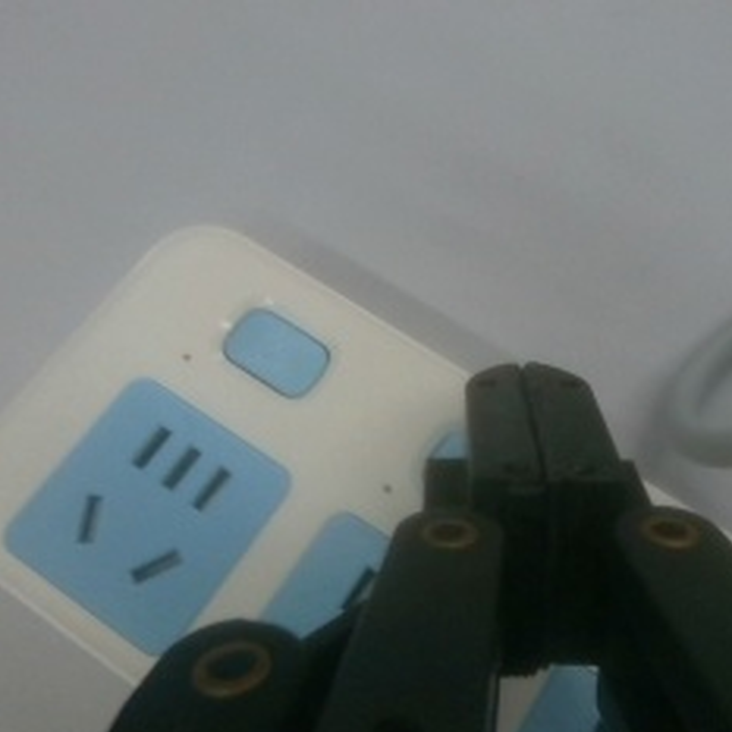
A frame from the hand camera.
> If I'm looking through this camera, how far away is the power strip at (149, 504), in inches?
Maybe 4.3 inches.
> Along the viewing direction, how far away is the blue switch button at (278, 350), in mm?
Somewhere near 120 millimeters.
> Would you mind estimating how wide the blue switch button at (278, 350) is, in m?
0.011 meters wide.
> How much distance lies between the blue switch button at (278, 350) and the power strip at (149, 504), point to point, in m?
About 0.033 meters.
